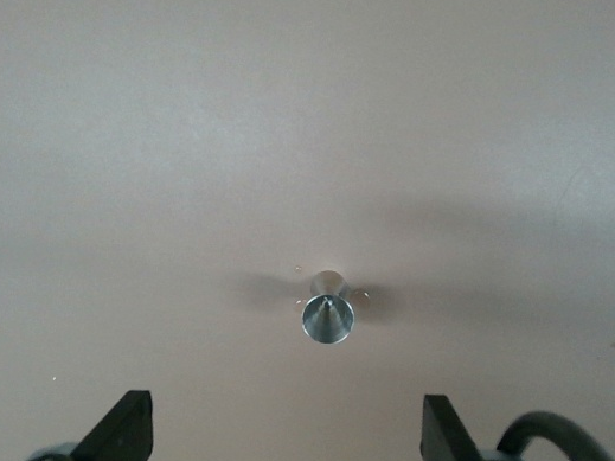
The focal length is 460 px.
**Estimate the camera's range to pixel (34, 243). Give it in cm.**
54.9 centimeters

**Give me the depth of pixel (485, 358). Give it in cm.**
53.5 centimeters

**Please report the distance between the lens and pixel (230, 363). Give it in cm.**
55.3 centimeters

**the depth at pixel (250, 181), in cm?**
52.5 centimeters

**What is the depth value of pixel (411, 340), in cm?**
53.7 centimeters

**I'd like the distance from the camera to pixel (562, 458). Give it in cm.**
54.5 centimeters

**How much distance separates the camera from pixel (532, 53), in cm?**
49.1 centimeters

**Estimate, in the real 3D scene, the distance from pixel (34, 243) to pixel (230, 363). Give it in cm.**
27.4 centimeters

